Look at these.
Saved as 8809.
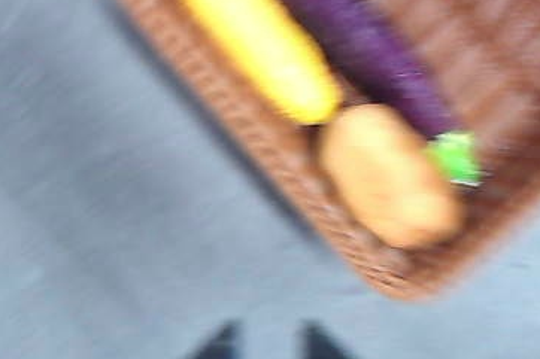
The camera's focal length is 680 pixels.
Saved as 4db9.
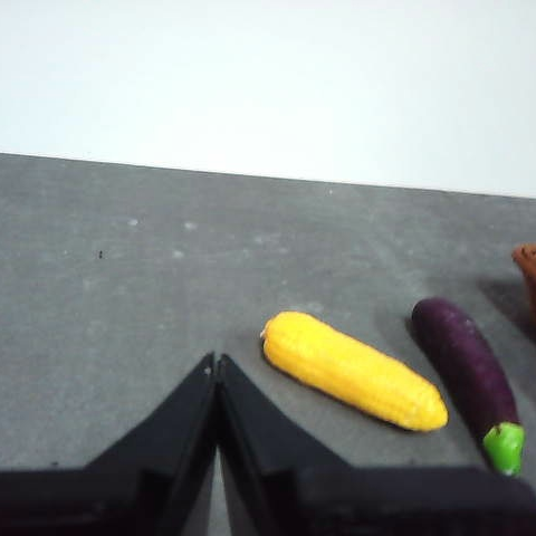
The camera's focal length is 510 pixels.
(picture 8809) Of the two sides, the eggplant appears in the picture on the right.
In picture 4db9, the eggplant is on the right.
